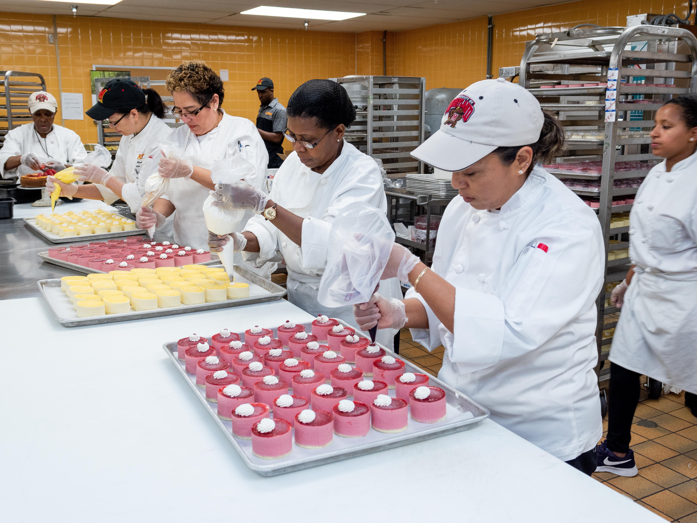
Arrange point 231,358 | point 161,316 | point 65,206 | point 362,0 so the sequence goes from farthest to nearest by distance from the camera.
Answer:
point 362,0
point 65,206
point 161,316
point 231,358

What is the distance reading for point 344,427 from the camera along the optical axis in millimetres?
1217

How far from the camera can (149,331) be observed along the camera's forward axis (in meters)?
1.91

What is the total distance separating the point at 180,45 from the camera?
791cm

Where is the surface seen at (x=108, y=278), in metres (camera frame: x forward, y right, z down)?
(2.34, -0.96, 0.07)

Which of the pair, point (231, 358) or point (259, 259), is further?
point (259, 259)

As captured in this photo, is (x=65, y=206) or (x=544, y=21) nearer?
(x=65, y=206)

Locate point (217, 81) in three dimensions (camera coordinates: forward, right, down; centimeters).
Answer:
(291, -65, -90)

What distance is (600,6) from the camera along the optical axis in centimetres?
600

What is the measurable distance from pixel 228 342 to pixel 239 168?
60cm

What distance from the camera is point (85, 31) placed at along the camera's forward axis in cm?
737

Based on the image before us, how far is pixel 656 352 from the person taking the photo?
2.74 meters

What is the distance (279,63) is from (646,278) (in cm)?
696

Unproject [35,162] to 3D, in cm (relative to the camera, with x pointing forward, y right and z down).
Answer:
(451, -242, -77)

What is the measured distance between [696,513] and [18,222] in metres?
4.13

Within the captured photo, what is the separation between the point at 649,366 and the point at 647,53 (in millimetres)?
1666

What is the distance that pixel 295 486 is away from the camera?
1076 mm

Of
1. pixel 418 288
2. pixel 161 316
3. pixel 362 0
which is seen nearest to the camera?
pixel 418 288

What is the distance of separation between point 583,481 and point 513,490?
138 millimetres

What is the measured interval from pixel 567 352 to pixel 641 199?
1721 mm

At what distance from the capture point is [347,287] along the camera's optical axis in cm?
138

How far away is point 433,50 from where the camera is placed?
26.7 feet

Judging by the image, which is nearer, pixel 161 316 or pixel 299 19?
pixel 161 316
